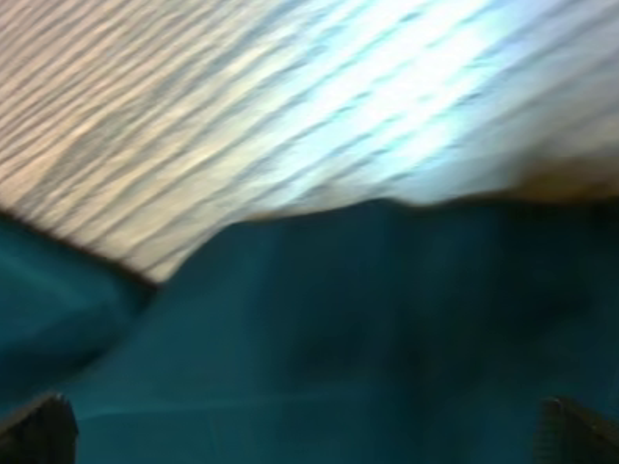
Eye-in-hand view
farther target (point (187, 306), point (555, 115))	point (187, 306)
viewer distance to point (555, 97)	147 millimetres
lens-to-point (405, 290) distance	172 millimetres
camera-to-point (218, 248) distance	190 millimetres
depth reading for point (273, 146)	176 millimetres
straight-line distance point (273, 146) to point (187, 306)	71 millimetres
estimated 3D distance, point (499, 261) to point (218, 248)	98 millimetres
viewer distance to point (499, 261)	160 millimetres
